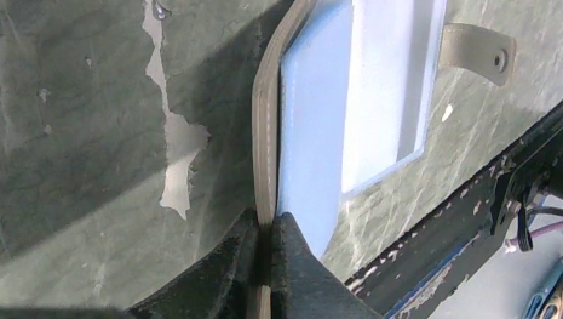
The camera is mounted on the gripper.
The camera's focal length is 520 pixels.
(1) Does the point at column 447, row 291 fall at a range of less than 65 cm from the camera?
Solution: yes
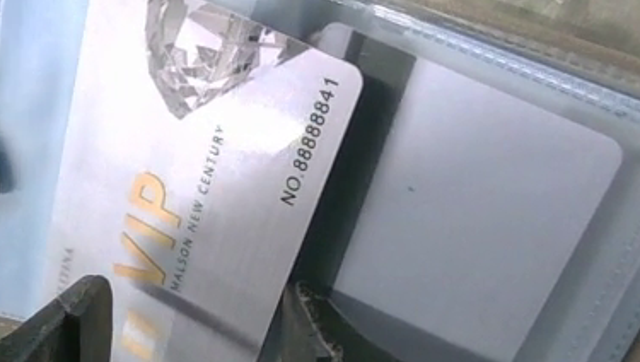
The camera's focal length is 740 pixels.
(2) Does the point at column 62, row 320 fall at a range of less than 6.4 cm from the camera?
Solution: no
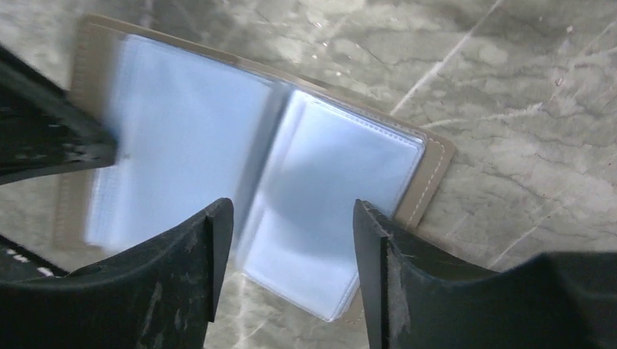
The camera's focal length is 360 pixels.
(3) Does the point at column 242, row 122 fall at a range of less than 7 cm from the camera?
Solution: no
